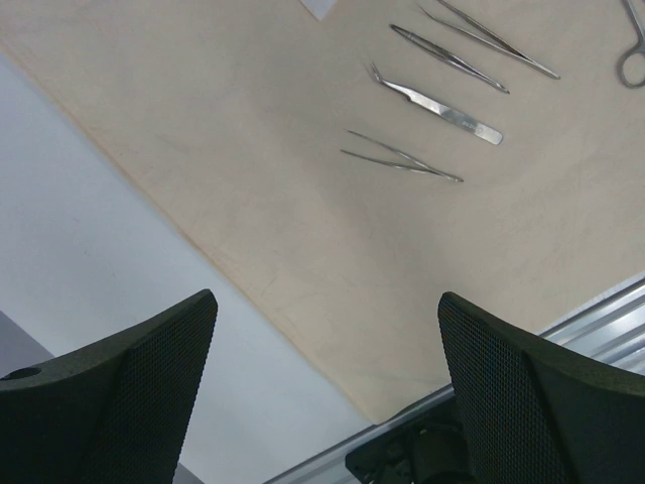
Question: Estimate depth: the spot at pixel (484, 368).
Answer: 10.4 centimetres

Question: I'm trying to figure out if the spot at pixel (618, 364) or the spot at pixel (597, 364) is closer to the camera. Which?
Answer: The spot at pixel (597, 364)

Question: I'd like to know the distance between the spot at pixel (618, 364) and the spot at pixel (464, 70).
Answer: 32.3 centimetres

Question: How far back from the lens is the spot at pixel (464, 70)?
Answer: 29.2 centimetres

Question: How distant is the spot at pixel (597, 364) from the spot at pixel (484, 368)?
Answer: 2.9 centimetres

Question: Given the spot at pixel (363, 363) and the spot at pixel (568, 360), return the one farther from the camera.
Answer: The spot at pixel (363, 363)

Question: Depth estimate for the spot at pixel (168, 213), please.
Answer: 33.8 centimetres

